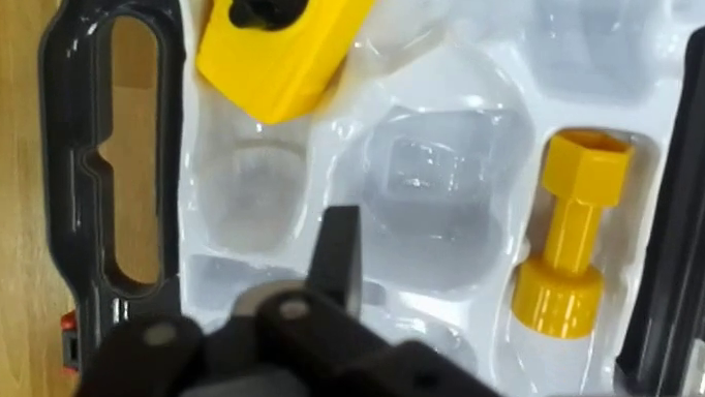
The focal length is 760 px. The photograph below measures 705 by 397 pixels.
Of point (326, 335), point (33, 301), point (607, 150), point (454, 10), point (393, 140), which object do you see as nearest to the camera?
point (326, 335)

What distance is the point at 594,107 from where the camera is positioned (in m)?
0.223

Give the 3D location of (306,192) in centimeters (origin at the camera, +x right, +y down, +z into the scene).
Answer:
(-1.5, -0.2, 25.6)

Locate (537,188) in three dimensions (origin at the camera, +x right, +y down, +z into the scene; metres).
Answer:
(0.059, -0.003, 0.239)

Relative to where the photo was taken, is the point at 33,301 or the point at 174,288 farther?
the point at 33,301

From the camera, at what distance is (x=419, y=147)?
0.274 metres

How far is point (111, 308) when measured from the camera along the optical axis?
0.297 metres

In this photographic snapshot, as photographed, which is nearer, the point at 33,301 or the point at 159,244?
the point at 159,244

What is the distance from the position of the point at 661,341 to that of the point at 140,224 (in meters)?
0.192

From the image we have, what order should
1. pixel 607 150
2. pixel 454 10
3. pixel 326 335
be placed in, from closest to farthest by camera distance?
pixel 326 335, pixel 607 150, pixel 454 10

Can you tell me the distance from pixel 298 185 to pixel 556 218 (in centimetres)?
8.8

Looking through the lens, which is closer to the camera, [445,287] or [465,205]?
[445,287]

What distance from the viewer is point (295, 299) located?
11.9cm

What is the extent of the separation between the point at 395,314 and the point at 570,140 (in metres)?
0.087

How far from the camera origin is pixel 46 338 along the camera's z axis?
0.495 metres

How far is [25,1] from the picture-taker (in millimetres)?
420

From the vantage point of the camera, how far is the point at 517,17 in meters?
0.240

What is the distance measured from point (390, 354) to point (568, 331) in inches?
6.35

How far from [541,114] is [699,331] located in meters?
0.094

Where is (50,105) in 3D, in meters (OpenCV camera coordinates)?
(-0.103, -0.032, 0.271)

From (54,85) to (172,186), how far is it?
5.2cm

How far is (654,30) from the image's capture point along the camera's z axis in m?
0.221

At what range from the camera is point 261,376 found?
0.116 metres
